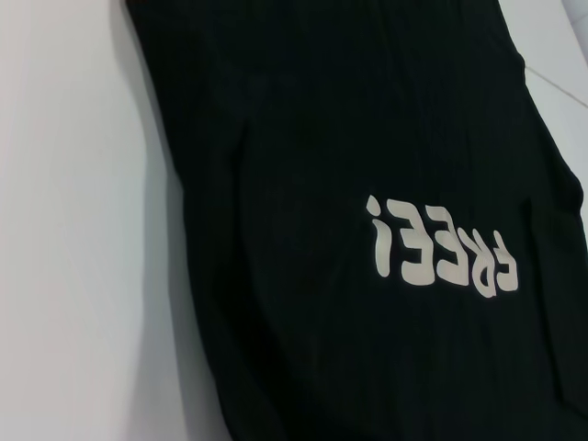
Which one is farther, camera-wise: the spot at (504,173) or the spot at (393,136)?
Answer:
the spot at (504,173)
How do the spot at (428,421) and the spot at (187,141) compare, which is closer to the camera?
Answer:
the spot at (187,141)
What's the length of the vector from the spot at (504,173) to the spot at (359,96) in cm?
Answer:
18.1 centimetres
What's the distance to the spot at (573,302) from the camera position in cm?
Answer:
45.8 centimetres
Roughly how far is the spot at (573,302) from the spot at (428,421) in the actual scene in cm?
Answer:
24.6 centimetres
